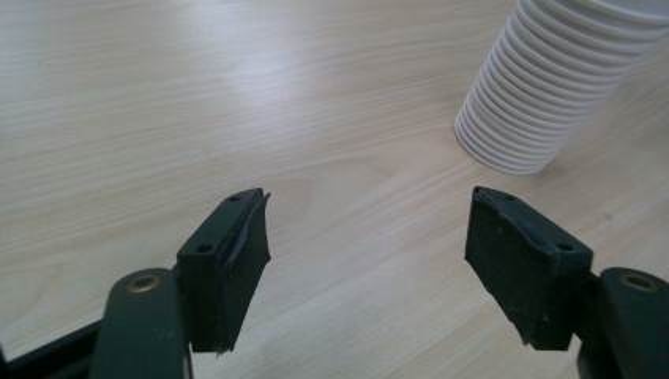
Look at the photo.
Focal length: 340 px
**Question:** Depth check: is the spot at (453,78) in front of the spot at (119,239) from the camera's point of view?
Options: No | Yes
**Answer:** No

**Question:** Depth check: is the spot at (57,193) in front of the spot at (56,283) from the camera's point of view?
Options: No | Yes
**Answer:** No

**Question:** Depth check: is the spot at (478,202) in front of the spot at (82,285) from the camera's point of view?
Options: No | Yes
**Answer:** Yes

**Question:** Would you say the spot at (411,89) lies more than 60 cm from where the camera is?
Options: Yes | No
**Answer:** No

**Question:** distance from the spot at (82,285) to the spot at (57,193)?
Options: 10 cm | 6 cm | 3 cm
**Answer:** 6 cm

